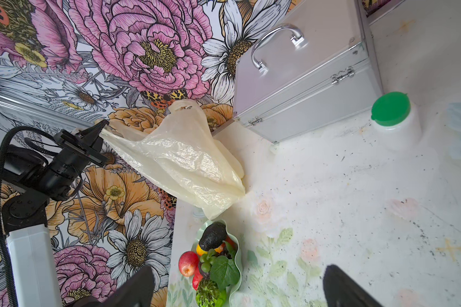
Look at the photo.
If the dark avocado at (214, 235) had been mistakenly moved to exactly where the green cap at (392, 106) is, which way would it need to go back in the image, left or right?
left
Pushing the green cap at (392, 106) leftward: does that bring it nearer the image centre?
yes
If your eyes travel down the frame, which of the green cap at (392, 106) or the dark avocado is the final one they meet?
the dark avocado
